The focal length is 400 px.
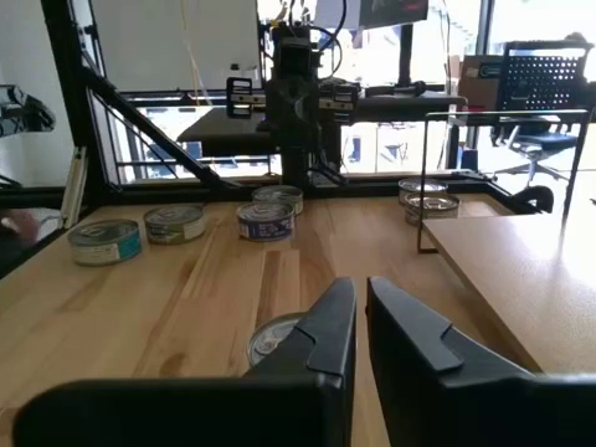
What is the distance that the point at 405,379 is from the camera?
0.071 metres

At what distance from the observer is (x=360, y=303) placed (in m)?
0.414

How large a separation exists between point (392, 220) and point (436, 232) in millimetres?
163

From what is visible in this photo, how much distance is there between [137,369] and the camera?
347mm

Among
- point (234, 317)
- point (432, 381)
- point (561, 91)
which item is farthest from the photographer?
point (561, 91)

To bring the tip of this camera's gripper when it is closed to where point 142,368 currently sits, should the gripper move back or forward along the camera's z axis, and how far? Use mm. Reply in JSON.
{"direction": "forward", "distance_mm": 240}

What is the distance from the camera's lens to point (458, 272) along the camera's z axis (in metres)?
0.394

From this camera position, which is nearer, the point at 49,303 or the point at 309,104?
the point at 49,303

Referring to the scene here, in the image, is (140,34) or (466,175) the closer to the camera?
(466,175)

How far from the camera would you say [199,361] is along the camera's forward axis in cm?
35.1

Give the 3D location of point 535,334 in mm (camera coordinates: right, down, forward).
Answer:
(181, 84, 292)

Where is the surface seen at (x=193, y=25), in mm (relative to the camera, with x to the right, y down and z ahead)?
(-722, -1377, 2847)

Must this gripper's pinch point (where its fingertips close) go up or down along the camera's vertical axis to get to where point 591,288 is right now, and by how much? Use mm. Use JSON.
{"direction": "down", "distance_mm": 40}

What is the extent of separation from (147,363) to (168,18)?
118.71 inches

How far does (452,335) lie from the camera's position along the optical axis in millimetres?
70

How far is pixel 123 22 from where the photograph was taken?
112.41 inches

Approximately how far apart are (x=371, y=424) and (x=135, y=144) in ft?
2.238

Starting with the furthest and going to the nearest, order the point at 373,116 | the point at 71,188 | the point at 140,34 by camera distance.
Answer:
the point at 140,34 → the point at 373,116 → the point at 71,188

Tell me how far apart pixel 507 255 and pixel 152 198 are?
23.86 inches

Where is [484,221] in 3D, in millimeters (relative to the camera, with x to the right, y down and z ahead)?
(239, -2, 499)

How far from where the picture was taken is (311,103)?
1.833ft

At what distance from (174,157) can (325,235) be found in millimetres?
319

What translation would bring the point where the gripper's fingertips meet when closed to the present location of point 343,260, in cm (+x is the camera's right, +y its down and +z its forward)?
(4.1, 2.8, 41.0)

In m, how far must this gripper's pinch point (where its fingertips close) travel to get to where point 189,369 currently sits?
0.279

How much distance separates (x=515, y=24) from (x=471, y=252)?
11.324 ft

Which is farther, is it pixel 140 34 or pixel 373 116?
pixel 140 34

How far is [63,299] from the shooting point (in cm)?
45.4
